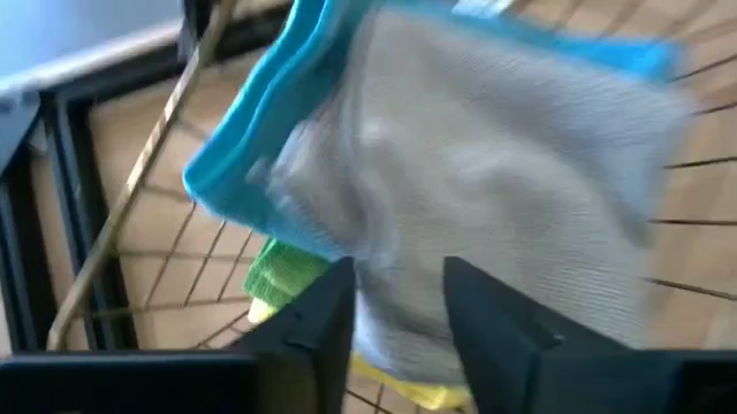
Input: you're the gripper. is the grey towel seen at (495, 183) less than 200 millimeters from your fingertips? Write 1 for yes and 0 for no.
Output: 1
